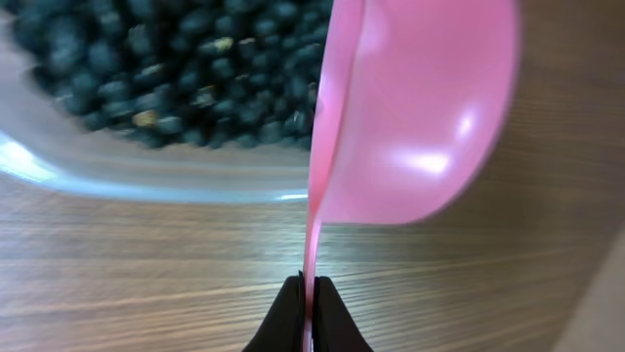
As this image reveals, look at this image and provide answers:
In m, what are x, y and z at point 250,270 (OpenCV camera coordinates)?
(-0.038, 0.062, 0.207)

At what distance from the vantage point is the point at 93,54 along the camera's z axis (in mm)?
89

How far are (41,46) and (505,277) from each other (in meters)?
0.393

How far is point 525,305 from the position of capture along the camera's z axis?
366mm

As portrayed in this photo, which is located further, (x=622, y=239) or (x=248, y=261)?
(x=622, y=239)

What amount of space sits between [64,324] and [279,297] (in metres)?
0.171

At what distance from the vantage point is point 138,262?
0.177m

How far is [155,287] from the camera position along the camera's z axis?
18.7 centimetres

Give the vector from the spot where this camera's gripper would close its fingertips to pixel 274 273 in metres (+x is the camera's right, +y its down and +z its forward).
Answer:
(-0.023, 0.032, 0.120)

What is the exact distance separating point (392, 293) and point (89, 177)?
0.246m

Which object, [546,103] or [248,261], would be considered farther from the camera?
[546,103]

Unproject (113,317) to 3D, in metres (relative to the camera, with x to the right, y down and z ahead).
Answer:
(-0.115, 0.083, 0.184)

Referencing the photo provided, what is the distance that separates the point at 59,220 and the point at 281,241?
0.393 feet

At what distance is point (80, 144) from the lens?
0.308 ft

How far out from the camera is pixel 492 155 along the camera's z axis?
0.250 metres

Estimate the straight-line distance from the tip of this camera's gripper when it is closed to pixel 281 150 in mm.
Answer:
60

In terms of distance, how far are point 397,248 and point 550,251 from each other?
0.702ft

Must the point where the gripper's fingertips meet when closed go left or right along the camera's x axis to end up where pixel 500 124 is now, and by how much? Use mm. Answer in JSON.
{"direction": "right", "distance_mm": 145}

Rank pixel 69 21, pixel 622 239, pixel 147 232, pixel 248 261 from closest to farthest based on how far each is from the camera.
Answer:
pixel 69 21 < pixel 147 232 < pixel 248 261 < pixel 622 239

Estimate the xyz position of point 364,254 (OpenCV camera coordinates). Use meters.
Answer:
(0.042, 0.060, 0.239)

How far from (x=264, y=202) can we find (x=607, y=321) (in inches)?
19.61

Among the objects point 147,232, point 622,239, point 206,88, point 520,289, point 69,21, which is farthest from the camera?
point 622,239

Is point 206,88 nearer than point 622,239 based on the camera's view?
Yes

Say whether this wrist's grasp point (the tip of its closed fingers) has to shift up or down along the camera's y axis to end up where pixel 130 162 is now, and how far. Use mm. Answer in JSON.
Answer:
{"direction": "up", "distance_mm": 39}

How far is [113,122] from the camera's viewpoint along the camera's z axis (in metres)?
0.102

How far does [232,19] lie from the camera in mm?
110

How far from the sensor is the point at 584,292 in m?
0.412
